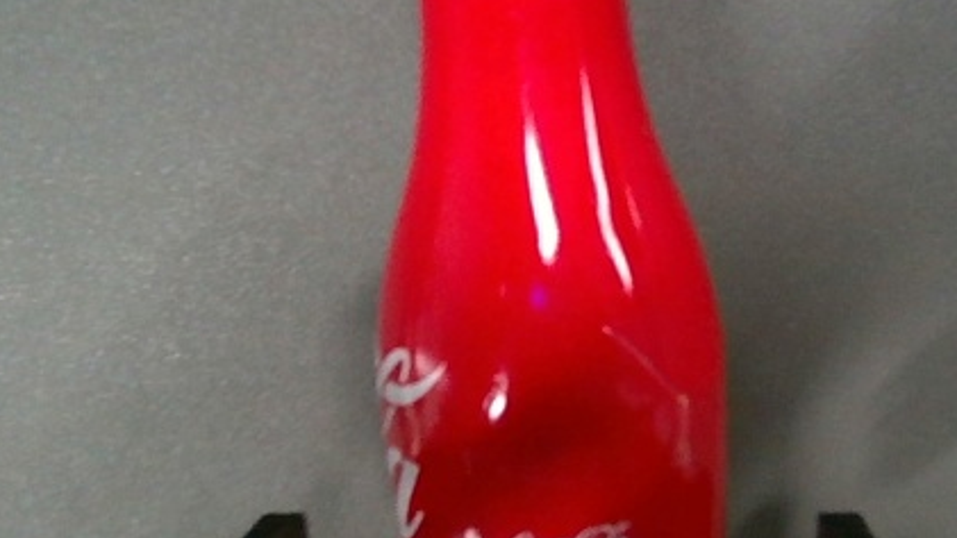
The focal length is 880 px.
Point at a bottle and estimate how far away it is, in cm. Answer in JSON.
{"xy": [548, 359], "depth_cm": 11.0}
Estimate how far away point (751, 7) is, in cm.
14.2
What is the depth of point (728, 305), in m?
0.155
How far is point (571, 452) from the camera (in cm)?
11.2
